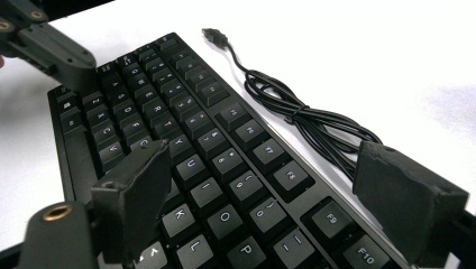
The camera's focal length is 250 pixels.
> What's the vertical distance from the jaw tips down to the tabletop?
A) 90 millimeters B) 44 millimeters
B) 44 millimeters
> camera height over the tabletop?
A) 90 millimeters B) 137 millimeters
B) 137 millimeters
